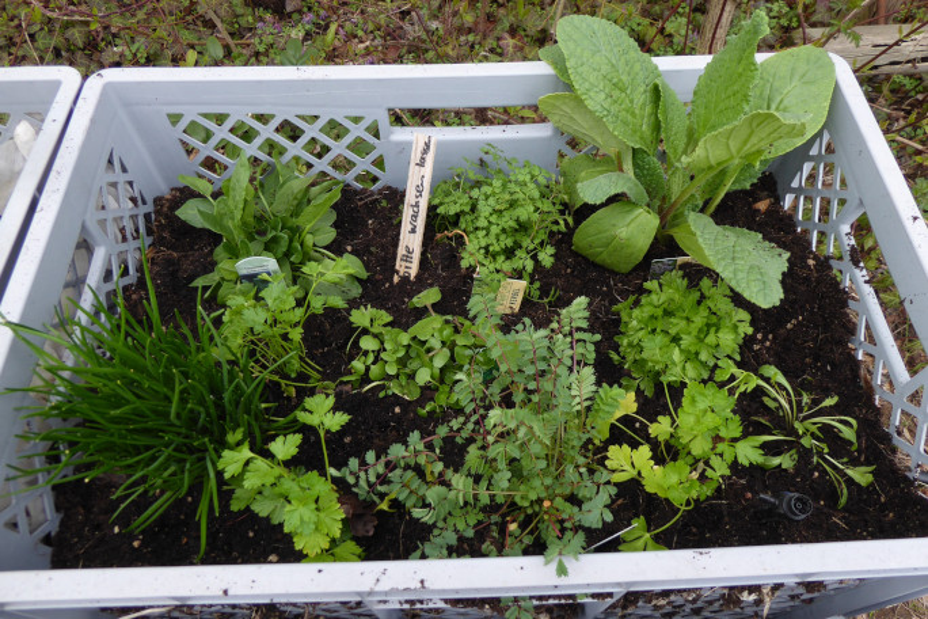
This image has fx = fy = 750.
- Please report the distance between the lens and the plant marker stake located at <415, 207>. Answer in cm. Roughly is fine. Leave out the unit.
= 61
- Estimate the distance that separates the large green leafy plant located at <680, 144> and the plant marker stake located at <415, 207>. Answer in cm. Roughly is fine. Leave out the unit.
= 21
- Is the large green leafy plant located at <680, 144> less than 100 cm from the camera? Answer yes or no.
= Yes
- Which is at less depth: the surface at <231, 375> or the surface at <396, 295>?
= surface at <231, 375>
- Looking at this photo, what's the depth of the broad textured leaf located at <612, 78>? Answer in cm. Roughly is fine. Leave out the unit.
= 57
